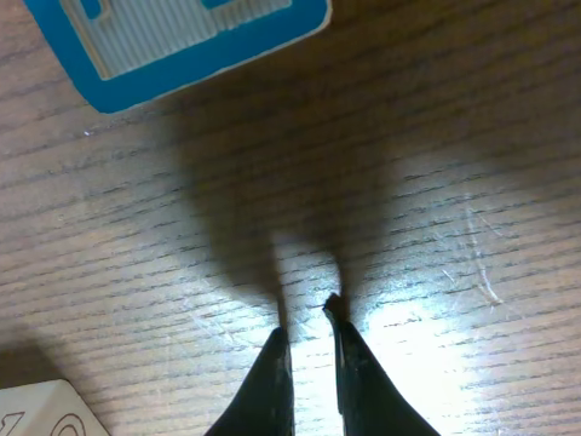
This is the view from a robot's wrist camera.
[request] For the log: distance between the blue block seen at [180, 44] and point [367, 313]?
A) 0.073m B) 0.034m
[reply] A
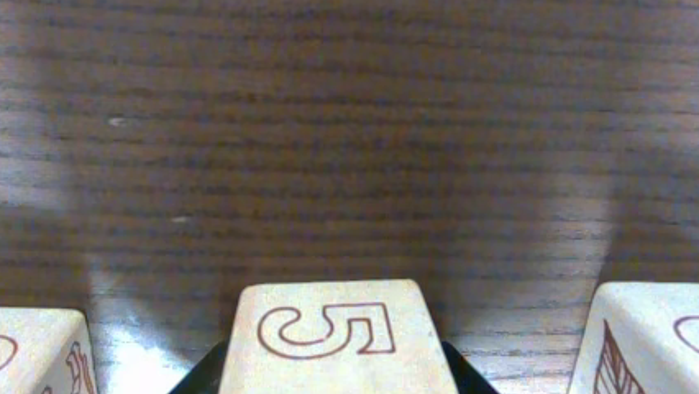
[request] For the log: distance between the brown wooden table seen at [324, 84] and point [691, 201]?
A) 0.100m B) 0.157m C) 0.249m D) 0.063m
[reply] D
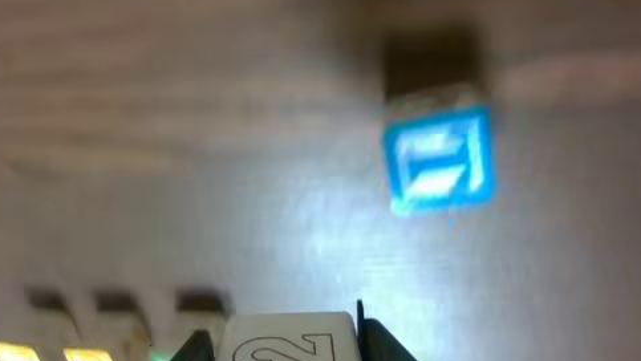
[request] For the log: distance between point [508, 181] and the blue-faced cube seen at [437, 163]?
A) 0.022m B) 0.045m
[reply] B
